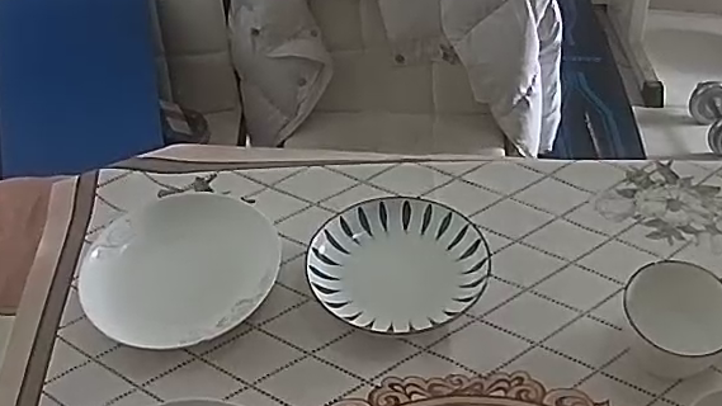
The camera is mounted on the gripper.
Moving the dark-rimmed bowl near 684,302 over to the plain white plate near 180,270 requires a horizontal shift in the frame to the left.
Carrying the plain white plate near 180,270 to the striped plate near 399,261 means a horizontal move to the right in the frame.
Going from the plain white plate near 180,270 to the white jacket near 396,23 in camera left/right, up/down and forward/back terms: 0.253 metres right, 0.436 metres up and 0.513 metres forward.
